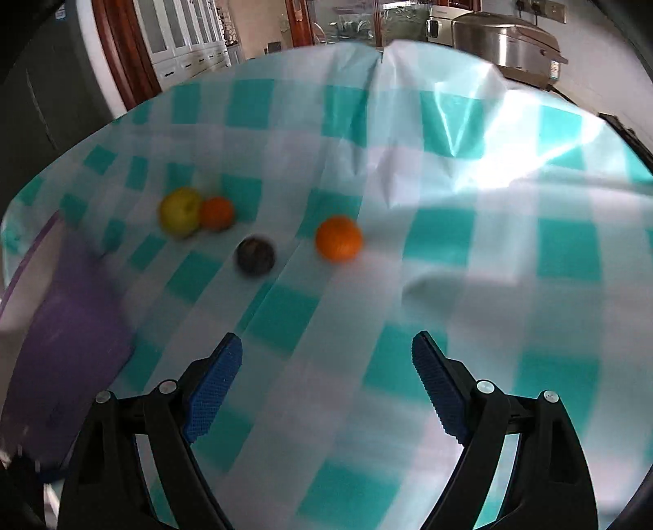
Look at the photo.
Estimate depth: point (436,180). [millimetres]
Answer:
Estimated at 196 mm.
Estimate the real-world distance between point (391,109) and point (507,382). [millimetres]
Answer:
About 218 mm apart.
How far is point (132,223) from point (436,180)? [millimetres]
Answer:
Around 407 mm, point to point.
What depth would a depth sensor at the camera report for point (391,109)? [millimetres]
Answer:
174 mm from the camera.
